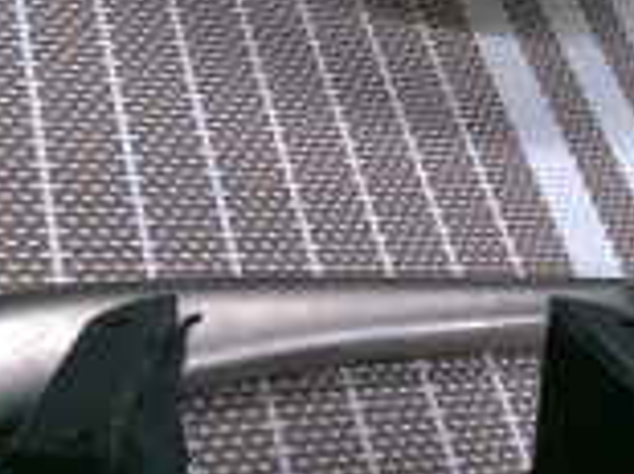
How far into the scene is the spot at (x=63, y=59), counting from the camera?
a) 11.6 inches b) 5.5 inches
b) 5.5 inches
The spot at (x=214, y=275) is less than 3 inches from camera, true?
a) Yes b) No
b) No
Estimate the distance from the camera to the spot at (x=173, y=365).
a) 1.6 inches b) 3.5 inches c) 5.2 inches d) 2.3 inches
b) 3.5 inches
